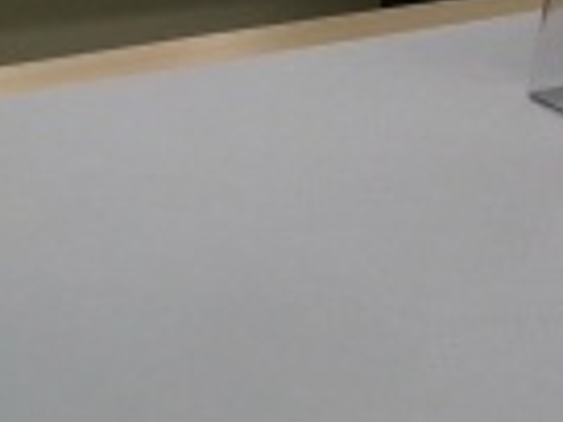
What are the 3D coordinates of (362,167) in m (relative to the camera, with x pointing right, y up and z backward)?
(0.036, 0.018, -0.400)

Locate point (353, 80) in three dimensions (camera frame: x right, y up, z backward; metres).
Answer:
(0.040, 0.070, -0.498)

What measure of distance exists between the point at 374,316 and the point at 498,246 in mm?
72

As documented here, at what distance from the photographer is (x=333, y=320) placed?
0.294m

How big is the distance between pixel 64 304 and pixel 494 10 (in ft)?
1.627

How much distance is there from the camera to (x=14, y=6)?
157.4 cm

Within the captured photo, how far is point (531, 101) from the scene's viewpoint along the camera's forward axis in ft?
1.579

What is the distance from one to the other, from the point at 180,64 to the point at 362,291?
11.64 inches

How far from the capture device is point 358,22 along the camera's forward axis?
66.4 centimetres

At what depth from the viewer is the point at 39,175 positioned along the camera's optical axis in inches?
14.90

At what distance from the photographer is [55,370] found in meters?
0.267

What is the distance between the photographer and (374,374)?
0.885 ft

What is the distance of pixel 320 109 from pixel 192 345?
0.205 m

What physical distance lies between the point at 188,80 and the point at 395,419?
0.913 ft

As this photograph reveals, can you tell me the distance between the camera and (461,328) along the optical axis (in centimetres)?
29.4

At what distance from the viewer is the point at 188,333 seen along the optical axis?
285 mm

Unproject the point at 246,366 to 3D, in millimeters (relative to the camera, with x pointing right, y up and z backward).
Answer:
(-10, -48, -272)
